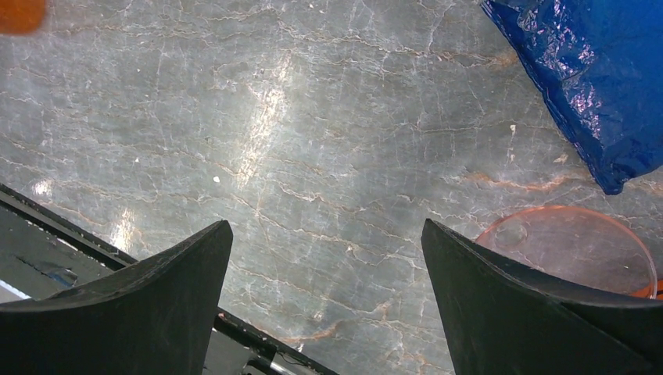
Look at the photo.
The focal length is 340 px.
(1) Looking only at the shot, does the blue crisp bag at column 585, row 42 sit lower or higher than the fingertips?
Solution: higher
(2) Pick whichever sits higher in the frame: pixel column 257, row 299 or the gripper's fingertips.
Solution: the gripper's fingertips
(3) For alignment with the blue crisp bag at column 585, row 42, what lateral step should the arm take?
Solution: 17.3 centimeters right
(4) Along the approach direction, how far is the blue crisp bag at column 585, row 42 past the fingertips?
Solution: 13.3 centimeters
